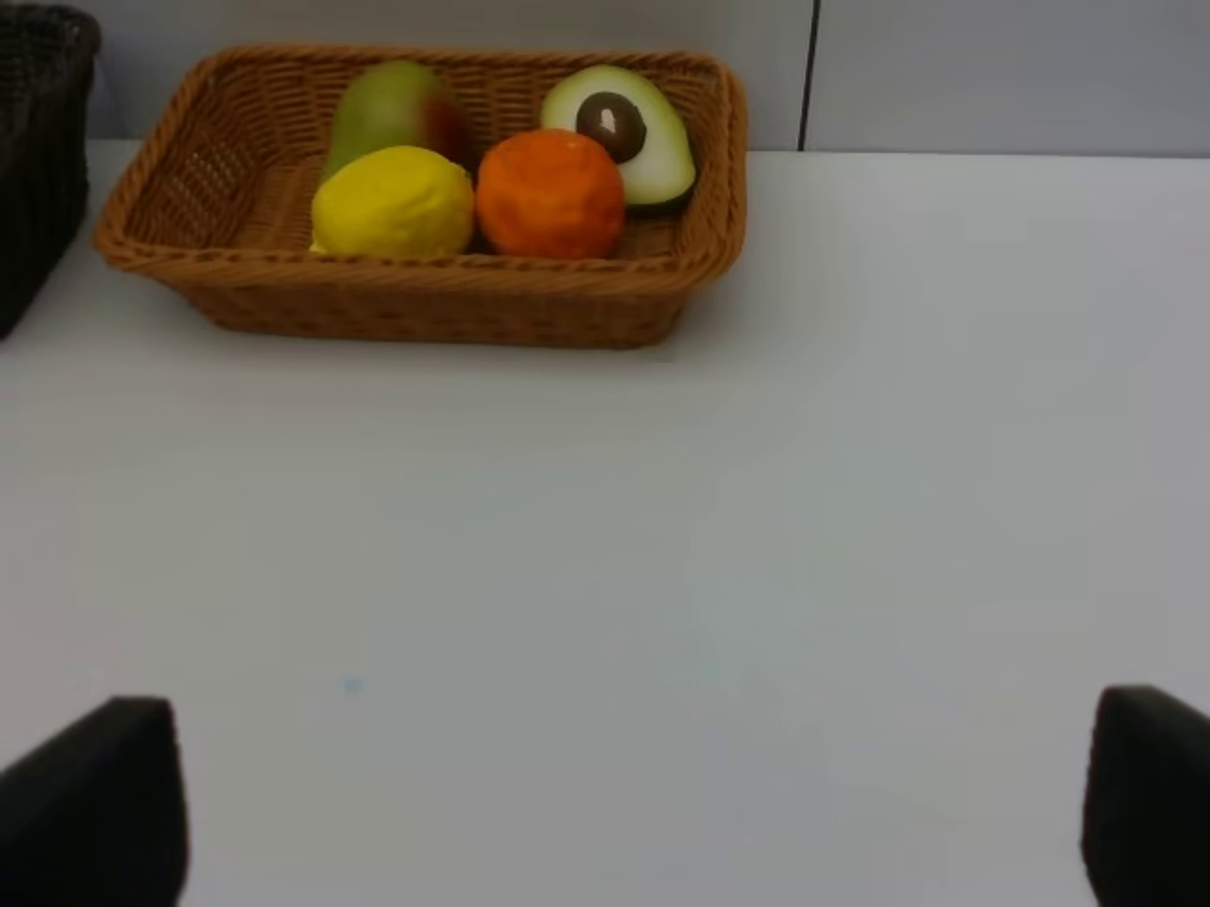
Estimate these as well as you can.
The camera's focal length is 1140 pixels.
<question>Estimate the camera's range to the orange-brown basket. Report lengths in millimeters.</question>
<answer>Approximately 528 mm</answer>
<question>Give an estimate of the overall length of the orange-brown basket. Report lengths in millimeters.</question>
<answer>Approximately 297 mm</answer>
<question>Guess how far the lemon is from the lens. Report lengths in millimeters.</question>
<answer>Approximately 527 mm</answer>
